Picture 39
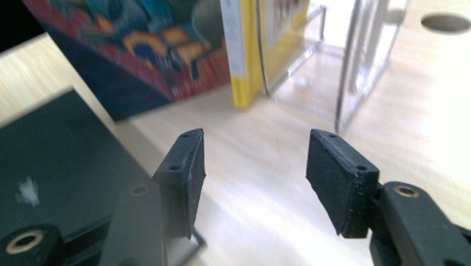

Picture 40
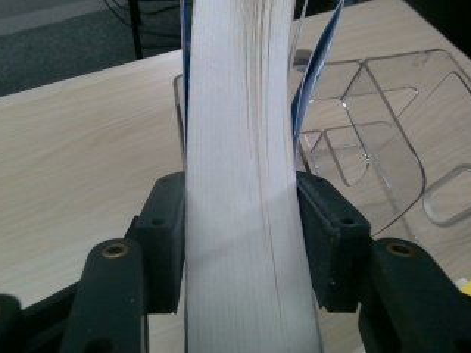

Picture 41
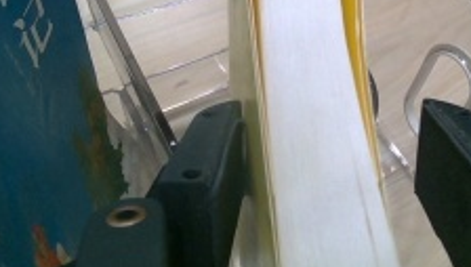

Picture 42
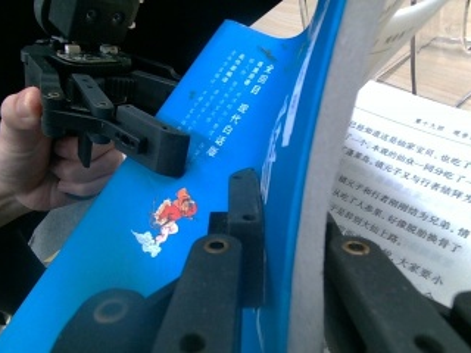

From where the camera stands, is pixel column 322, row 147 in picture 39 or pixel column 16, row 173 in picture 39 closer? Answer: Pixel column 322, row 147 in picture 39 sits closer.
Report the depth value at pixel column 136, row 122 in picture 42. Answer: Approximately 6.0 in.
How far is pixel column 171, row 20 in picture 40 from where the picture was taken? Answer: Roughly 54.5 in from the viewpoint.
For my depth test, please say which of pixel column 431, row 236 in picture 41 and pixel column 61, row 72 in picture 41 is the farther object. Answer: Probably pixel column 431, row 236 in picture 41.
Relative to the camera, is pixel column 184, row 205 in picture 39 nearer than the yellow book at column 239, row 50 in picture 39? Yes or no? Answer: Yes.
